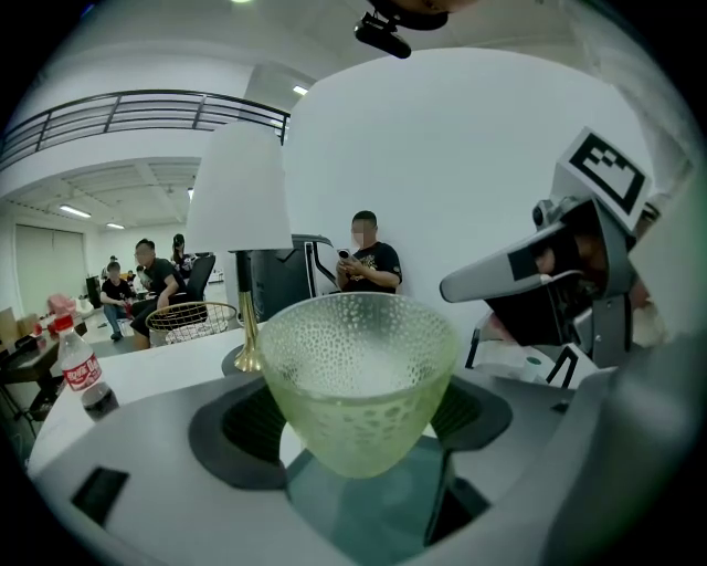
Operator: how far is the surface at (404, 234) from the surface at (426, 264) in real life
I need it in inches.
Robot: ~10.6 inches
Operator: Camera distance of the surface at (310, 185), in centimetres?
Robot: ~184.4 centimetres
